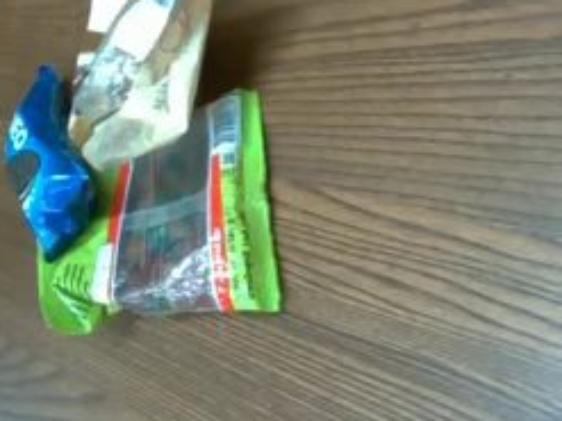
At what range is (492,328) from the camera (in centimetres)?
35.6

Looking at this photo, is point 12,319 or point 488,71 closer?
point 488,71

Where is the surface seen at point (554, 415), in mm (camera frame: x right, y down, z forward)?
(120, 89, 333)

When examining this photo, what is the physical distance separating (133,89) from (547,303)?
0.794 feet

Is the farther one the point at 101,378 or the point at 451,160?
the point at 101,378

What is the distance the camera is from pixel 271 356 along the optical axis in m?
0.423

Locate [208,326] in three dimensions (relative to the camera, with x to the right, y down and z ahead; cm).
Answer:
(-4.4, 7.0, 45.4)

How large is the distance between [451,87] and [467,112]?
0.018 m

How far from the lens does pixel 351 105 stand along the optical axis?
42.7 cm

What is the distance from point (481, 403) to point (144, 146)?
8.70 inches

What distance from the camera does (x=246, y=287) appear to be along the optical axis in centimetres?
41.2

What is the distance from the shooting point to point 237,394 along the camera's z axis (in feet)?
1.412

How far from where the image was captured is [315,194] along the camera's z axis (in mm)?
428

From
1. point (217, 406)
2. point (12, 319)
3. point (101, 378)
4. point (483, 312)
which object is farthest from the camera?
point (12, 319)

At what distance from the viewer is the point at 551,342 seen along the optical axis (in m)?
0.339

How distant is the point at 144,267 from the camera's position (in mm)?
438

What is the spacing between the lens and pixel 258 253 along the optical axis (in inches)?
16.63

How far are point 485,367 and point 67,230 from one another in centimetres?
25.5

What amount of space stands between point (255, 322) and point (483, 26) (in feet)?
0.683

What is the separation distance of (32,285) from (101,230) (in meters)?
0.126

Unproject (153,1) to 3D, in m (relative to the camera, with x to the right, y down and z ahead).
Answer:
(-0.073, -0.119, 0.413)

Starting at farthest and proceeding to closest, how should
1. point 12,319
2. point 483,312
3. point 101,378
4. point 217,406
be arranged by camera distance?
point 12,319 > point 101,378 > point 217,406 > point 483,312

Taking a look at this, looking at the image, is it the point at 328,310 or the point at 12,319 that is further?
the point at 12,319
